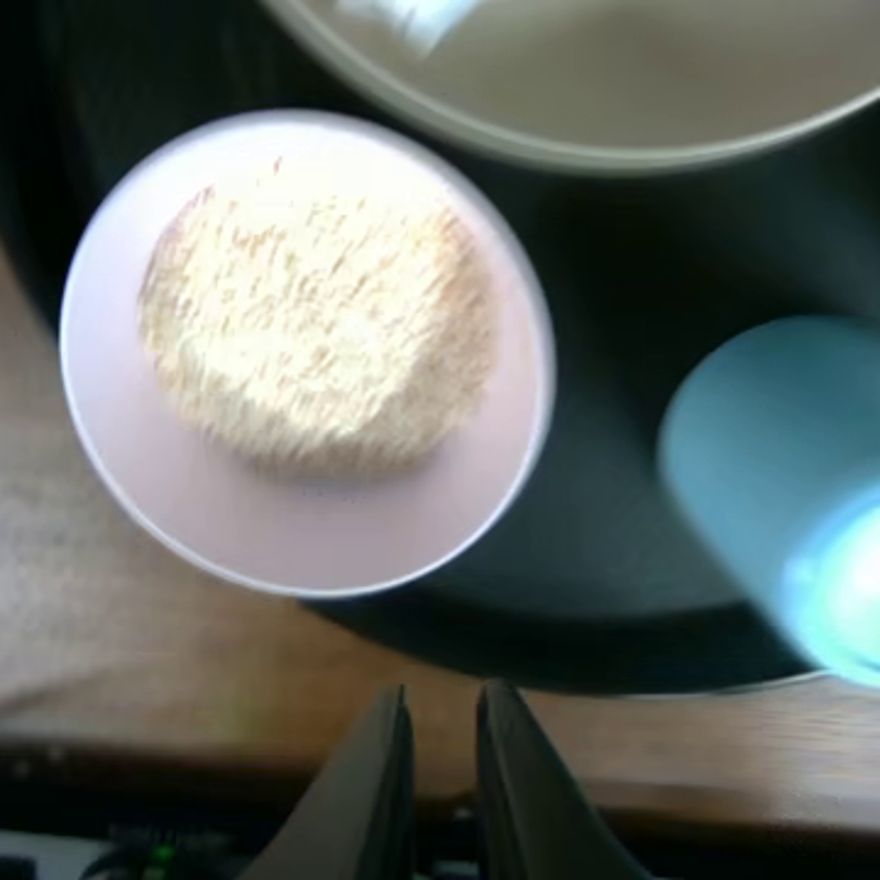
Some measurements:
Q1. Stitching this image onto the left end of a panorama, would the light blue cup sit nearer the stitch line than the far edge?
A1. yes

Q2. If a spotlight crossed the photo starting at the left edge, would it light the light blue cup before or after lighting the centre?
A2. after

